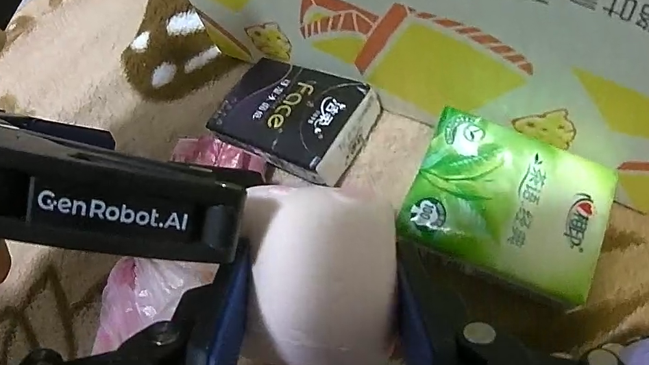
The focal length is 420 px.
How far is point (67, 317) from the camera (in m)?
0.17
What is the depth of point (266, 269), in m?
0.10
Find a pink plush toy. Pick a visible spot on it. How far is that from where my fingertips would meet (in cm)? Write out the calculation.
Where the fingertips would meet: pixel (324, 262), depth ≈ 12.9 cm
Pink plush toy: pixel (323, 279), depth ≈ 9.5 cm
Forward = object depth − fingertip depth = 9.5 − 12.9 = -3.4 cm
Right of the fingertips ≈ 0.0 cm
Down from the fingertips ≈ -0.5 cm
Distance = √(forward² + right² + down²) = √((-3.4)² + 0.0² + (-0.5)²) = 3.4 cm
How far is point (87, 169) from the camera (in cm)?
8.0
